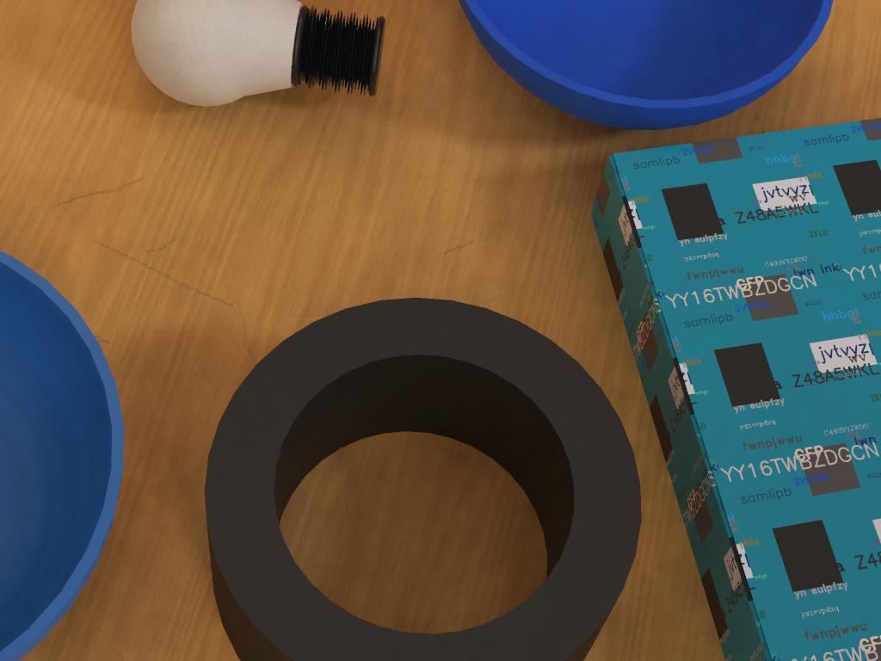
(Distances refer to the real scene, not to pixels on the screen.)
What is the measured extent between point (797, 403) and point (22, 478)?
0.214 meters

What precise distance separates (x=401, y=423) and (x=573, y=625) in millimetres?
93

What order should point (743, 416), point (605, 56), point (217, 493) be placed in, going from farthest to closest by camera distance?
1. point (605, 56)
2. point (743, 416)
3. point (217, 493)

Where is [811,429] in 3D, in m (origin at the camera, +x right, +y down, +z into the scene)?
(0.101, 0.027, 0.449)

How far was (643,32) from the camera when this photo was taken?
548 mm

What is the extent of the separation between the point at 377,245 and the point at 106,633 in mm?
143

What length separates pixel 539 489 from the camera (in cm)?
45.6

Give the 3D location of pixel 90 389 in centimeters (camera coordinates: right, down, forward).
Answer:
(-9.3, 1.6, 43.8)

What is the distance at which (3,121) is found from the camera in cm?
51.4

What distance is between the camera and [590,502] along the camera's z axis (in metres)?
0.417

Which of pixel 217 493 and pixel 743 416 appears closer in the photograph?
pixel 217 493

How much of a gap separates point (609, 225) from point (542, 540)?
10.0 cm

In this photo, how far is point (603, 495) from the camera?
16.47 inches

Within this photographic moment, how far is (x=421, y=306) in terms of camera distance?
44.0 cm

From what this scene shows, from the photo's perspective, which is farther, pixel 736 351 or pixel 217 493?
pixel 736 351

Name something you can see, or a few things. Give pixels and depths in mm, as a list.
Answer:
- bulb [251, 48]: 493 mm

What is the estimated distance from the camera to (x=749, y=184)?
1.596 feet

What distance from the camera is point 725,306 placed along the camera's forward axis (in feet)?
1.528
